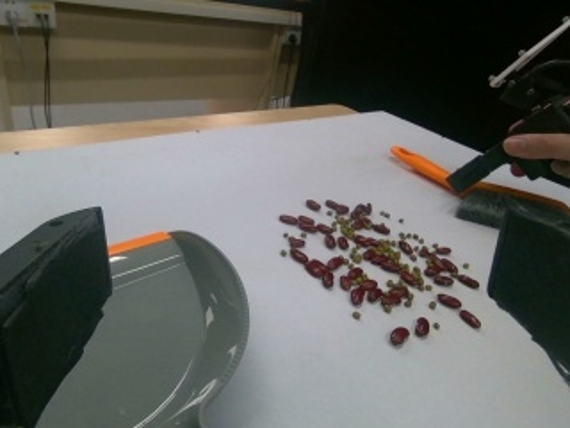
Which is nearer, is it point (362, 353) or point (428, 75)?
point (362, 353)

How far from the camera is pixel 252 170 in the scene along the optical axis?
414 mm

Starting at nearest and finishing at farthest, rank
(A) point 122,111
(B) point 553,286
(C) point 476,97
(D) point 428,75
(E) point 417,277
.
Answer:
(B) point 553,286 < (E) point 417,277 < (C) point 476,97 < (D) point 428,75 < (A) point 122,111

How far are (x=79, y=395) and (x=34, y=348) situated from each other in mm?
137

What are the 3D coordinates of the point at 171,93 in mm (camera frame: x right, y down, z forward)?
(-481, -510, 1608)

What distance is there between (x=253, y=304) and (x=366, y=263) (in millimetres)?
108

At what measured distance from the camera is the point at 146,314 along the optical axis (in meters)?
0.218

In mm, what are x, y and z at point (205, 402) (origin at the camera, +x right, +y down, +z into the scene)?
(-31, 74, 149)

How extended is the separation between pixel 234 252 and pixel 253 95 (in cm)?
168.2

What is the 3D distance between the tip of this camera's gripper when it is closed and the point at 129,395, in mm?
129

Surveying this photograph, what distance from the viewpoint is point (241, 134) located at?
498 mm

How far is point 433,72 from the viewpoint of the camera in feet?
3.349

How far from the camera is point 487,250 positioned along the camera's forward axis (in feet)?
1.195

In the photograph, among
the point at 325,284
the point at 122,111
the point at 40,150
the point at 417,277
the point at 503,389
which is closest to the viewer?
the point at 503,389

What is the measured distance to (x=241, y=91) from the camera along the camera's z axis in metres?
1.805

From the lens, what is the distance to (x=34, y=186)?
1.009 ft

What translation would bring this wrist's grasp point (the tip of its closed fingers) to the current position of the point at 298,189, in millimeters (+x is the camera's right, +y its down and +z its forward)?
(11, -26, 282)

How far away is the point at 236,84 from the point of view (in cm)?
177.0

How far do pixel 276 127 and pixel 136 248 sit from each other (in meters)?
0.334

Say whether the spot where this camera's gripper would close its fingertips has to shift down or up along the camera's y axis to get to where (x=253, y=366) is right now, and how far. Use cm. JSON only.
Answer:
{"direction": "down", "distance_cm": 8.0}

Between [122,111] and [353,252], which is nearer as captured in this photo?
[353,252]

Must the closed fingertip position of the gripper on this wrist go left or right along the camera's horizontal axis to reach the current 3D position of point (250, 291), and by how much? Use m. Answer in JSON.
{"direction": "left", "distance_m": 0.025}

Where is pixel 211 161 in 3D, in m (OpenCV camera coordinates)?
(-0.080, -0.056, 0.411)

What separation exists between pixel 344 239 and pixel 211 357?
166 mm

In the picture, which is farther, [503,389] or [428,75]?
[428,75]

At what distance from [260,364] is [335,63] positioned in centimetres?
133.0

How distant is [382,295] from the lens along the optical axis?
0.276 m
